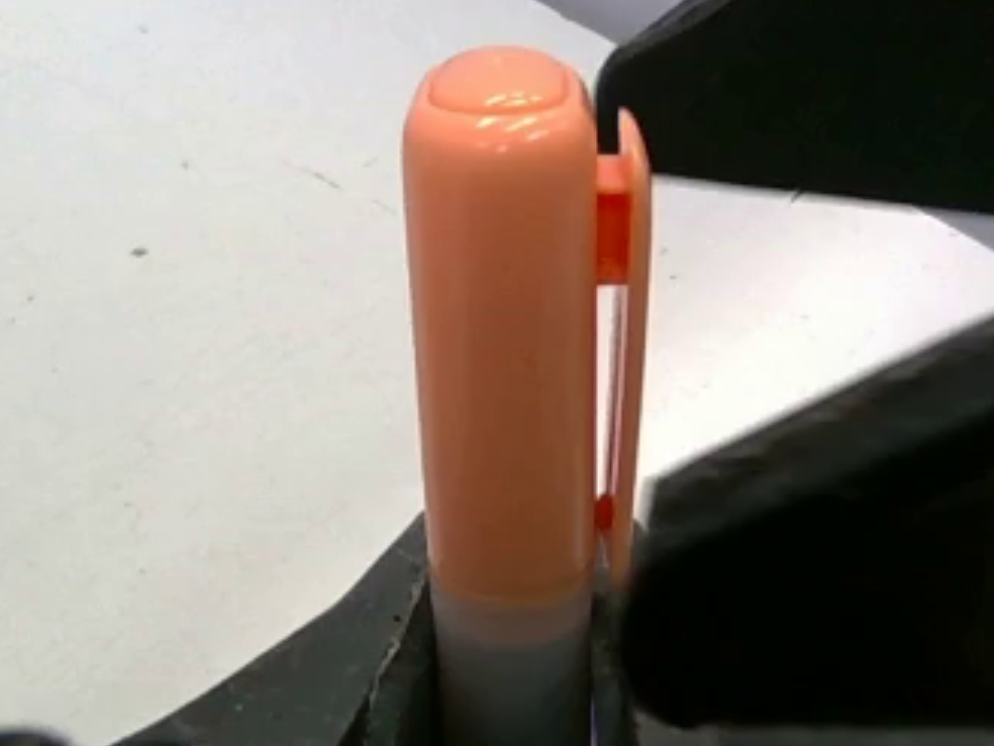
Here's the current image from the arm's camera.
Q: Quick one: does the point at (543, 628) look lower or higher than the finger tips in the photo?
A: lower
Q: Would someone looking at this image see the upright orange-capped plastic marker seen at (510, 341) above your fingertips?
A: yes
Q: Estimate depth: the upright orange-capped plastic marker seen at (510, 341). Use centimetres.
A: 8.5 cm
